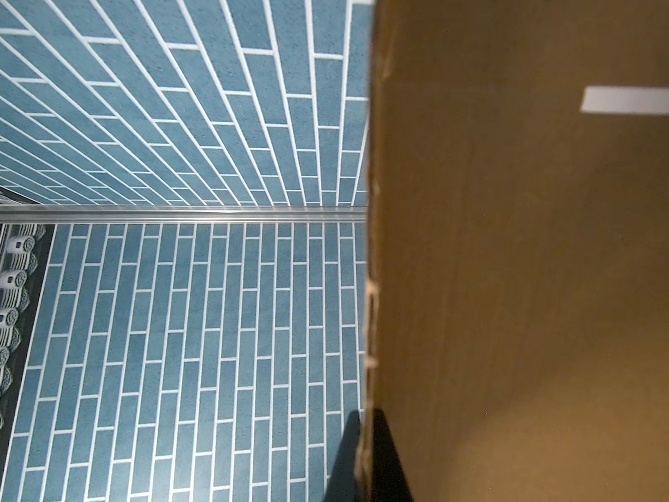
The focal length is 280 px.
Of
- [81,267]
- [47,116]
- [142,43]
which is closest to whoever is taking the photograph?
[142,43]

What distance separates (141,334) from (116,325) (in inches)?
2.35

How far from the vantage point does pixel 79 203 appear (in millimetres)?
748

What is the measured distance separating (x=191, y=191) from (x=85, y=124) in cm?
22.2

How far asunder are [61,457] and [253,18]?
87.1cm

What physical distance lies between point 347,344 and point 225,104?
0.54 m

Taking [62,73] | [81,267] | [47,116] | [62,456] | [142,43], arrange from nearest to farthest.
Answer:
[142,43]
[62,73]
[47,116]
[62,456]
[81,267]

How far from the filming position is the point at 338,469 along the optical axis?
71 millimetres

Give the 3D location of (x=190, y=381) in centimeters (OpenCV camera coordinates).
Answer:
(-33.2, 28.6, 68.7)

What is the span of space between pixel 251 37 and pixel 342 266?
0.51 metres

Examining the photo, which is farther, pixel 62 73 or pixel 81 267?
pixel 81 267

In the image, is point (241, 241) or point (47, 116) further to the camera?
point (241, 241)

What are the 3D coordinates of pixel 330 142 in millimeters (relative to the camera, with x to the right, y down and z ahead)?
(-4, -179, 512)

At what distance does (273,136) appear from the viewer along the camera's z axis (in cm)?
49.9

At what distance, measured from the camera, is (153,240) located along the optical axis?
77.0 cm

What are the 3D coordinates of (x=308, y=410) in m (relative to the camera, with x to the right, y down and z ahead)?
(-0.059, 0.360, 0.675)

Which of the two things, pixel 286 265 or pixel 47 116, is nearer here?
pixel 47 116

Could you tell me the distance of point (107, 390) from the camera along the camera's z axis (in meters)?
0.68

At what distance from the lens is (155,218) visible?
773mm

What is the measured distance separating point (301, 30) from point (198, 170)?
0.37 metres

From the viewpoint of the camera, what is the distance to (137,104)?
440mm

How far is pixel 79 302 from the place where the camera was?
0.73 metres

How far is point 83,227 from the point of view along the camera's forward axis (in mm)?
776
